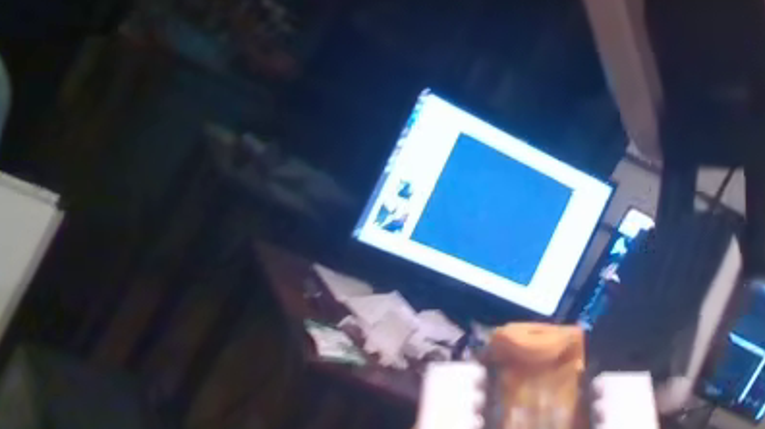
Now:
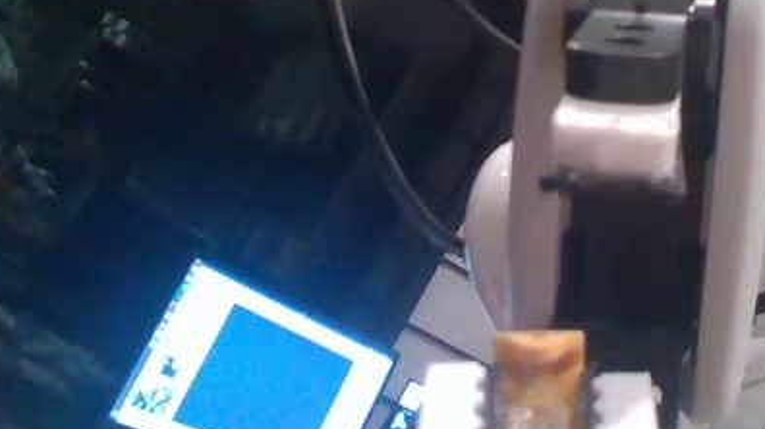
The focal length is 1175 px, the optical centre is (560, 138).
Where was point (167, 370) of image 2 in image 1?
[402, 193]
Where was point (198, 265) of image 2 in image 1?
[426, 95]
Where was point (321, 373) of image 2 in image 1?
[544, 200]
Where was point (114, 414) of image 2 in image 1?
[357, 233]
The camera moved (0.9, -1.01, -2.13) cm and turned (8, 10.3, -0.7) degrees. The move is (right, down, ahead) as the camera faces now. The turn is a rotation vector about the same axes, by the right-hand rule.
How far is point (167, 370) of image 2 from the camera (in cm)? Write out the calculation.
In image 1: (402, 193)
Lens distortion: small
Corrected for the turn = (402, 193) rotated by (-8, -10.3, 0.7) degrees = (172, 363)
Disparity in y = 363 - 370 = -7 px, too small to triangulate
Estimated depth ~ 181.5 cm
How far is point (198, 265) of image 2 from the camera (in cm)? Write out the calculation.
In image 1: (426, 95)
Lens distortion: small
Corrected for the turn = (426, 95) rotated by (-8, -10.3, 0.7) degrees = (203, 258)
Disparity in y = 258 - 265 = -7 px, too small to triangulate
Estimated depth ~ 183.0 cm
